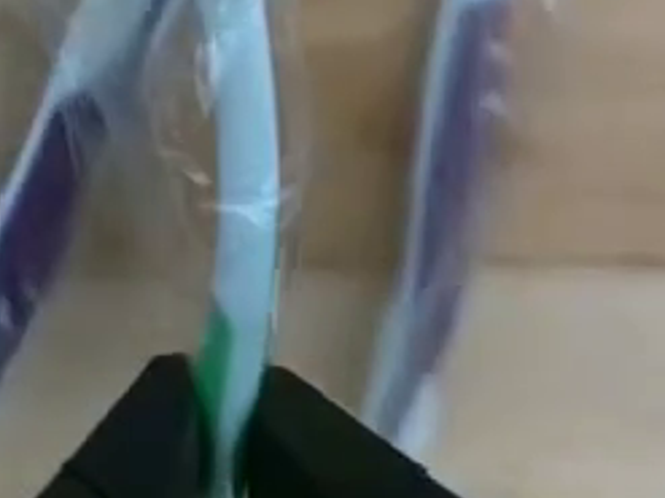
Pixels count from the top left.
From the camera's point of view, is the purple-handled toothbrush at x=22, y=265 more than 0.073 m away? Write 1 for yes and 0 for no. 1
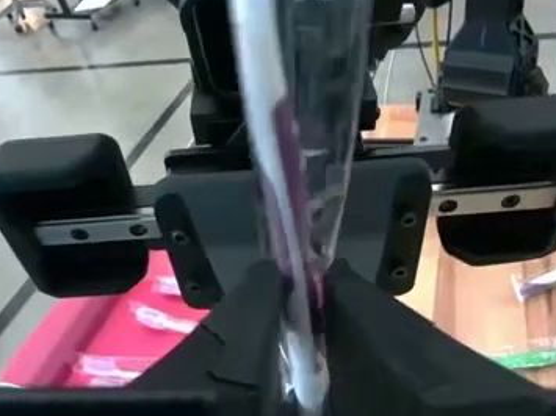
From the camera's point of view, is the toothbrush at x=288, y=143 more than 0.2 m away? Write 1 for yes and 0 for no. 0
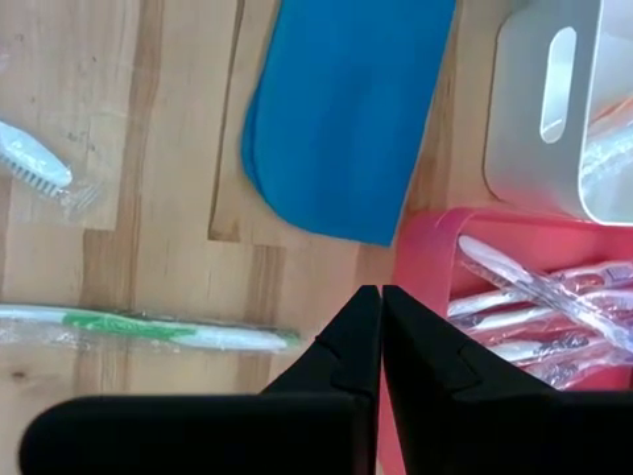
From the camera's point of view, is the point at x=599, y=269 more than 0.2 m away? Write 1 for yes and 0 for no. 1
